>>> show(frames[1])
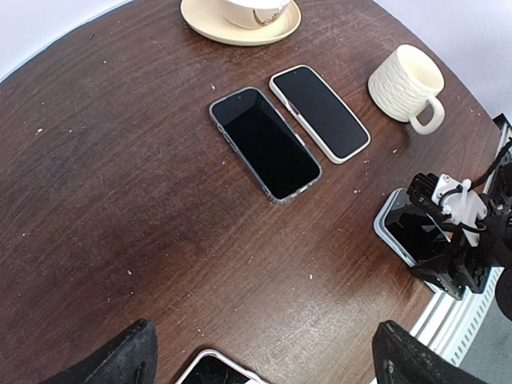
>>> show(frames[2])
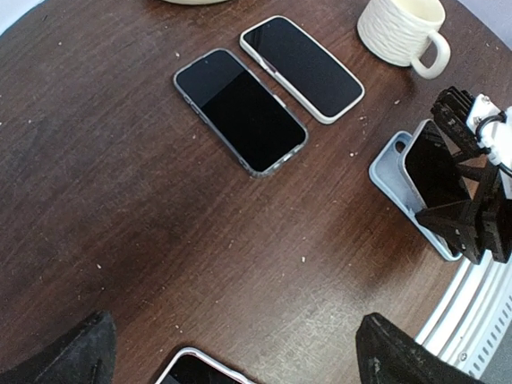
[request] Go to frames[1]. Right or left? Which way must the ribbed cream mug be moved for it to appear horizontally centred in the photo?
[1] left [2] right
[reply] 1
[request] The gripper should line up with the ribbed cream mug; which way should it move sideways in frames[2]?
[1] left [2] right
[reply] 2
